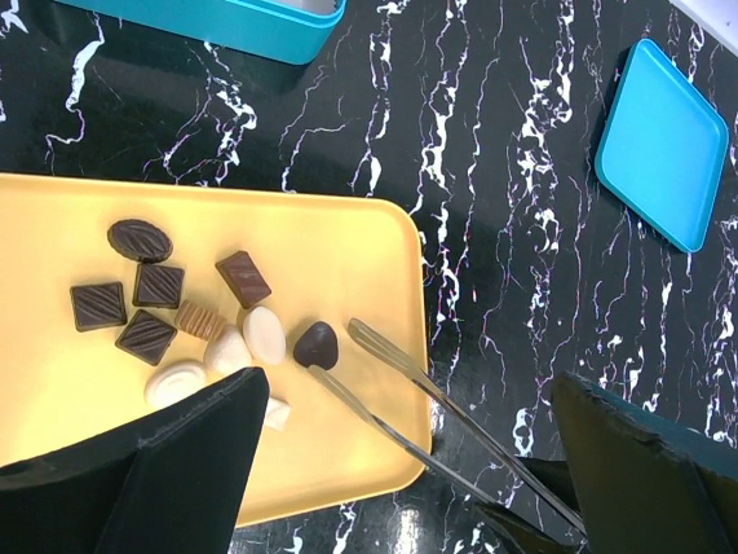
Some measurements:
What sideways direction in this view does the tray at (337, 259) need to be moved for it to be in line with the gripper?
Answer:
right
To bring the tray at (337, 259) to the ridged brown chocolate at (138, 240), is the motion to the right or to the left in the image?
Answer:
left
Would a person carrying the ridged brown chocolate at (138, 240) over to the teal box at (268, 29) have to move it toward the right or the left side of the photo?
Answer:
right
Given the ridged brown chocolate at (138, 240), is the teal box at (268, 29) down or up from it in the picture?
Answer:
up
